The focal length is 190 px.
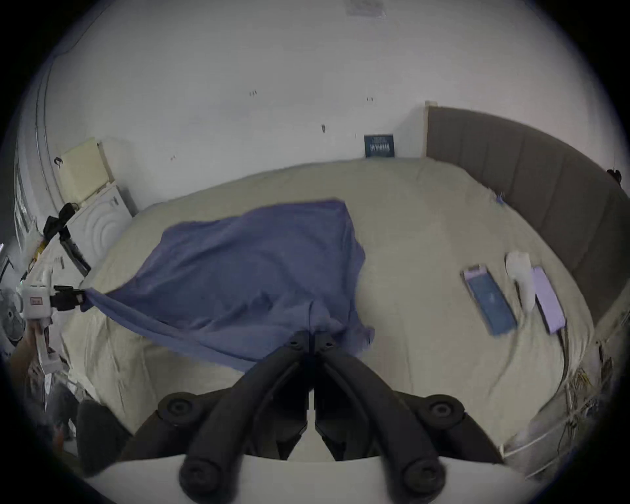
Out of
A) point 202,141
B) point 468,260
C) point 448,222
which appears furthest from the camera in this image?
point 202,141

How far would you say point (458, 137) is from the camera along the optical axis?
531mm

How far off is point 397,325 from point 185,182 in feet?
4.518

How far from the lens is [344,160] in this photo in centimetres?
91.6

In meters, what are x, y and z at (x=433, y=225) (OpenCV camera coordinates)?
(0.276, -0.063, 0.376)

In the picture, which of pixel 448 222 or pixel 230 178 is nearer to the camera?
pixel 448 222

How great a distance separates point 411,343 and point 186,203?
109.4 cm

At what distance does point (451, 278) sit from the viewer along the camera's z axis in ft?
0.892

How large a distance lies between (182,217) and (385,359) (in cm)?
85.6

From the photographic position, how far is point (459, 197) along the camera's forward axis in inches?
17.05

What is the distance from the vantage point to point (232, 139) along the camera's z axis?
2.844 feet

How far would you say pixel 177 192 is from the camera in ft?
3.402

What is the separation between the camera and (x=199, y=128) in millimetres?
790

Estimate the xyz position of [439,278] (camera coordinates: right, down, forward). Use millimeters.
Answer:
(218, 45, 279)

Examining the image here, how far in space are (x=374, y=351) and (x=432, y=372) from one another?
8.8 cm

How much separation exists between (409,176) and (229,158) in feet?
3.156

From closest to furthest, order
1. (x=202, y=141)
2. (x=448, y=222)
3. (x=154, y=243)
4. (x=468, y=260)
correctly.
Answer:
1. (x=468, y=260)
2. (x=448, y=222)
3. (x=154, y=243)
4. (x=202, y=141)

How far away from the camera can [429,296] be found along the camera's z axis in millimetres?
260

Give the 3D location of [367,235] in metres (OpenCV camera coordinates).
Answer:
(0.111, -0.035, 0.389)

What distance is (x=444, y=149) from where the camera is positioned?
0.658 metres

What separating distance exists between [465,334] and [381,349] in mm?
135

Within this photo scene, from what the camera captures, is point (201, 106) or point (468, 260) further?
point (201, 106)
